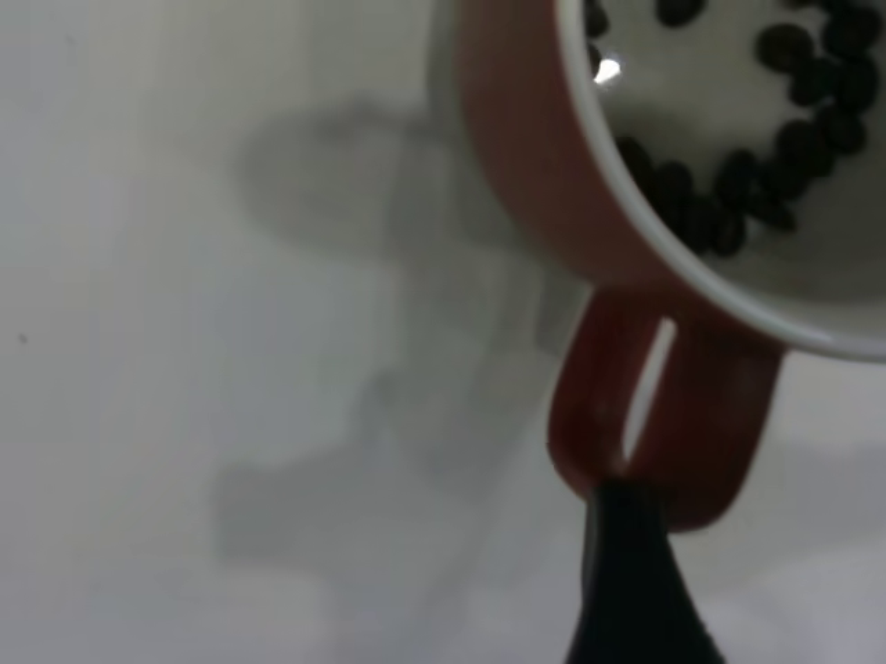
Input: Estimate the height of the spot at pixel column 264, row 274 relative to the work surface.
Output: 0mm
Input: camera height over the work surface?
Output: 193mm
